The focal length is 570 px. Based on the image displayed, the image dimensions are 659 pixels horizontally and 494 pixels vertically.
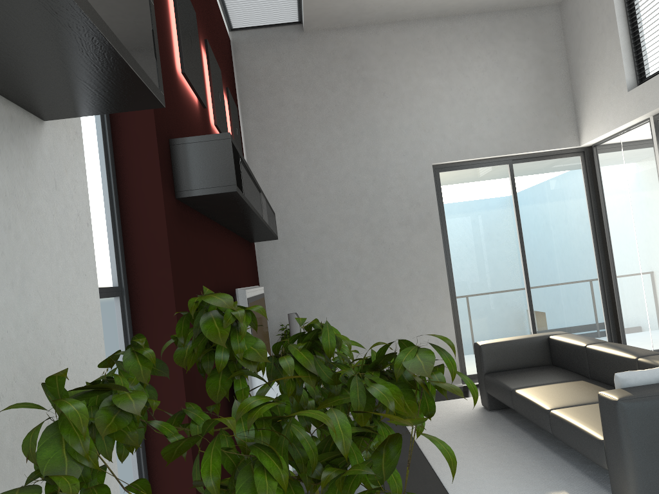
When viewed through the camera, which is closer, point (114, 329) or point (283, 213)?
point (114, 329)

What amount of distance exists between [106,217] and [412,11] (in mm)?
5461

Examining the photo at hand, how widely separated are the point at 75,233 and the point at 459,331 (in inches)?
234

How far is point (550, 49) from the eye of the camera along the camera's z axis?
23.2 feet

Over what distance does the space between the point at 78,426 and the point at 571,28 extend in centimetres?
761

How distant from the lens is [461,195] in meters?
7.04

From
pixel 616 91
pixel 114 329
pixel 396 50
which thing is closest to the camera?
pixel 114 329

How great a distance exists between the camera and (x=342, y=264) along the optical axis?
6847 mm

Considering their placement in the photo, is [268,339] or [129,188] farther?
[268,339]

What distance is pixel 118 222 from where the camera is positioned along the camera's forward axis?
254 centimetres

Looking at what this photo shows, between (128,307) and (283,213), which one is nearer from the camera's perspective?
(128,307)

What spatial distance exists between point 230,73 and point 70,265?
539 cm

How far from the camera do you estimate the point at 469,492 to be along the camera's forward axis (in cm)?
368

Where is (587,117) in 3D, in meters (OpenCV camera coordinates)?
(3.06, -1.53, 6.75)

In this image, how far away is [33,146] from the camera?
4.48ft

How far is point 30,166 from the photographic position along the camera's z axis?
4.38ft

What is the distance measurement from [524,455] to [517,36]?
5.11 meters

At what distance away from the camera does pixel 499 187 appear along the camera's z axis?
7.06 m

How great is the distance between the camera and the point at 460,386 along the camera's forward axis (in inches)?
267

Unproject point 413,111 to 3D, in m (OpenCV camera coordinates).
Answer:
(1.03, -1.66, 6.98)

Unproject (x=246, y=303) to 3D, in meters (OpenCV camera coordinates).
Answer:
(-0.53, 0.36, 3.65)

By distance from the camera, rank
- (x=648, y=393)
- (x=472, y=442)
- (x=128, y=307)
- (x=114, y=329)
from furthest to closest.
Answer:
1. (x=472, y=442)
2. (x=648, y=393)
3. (x=128, y=307)
4. (x=114, y=329)

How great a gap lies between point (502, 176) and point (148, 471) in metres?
5.74
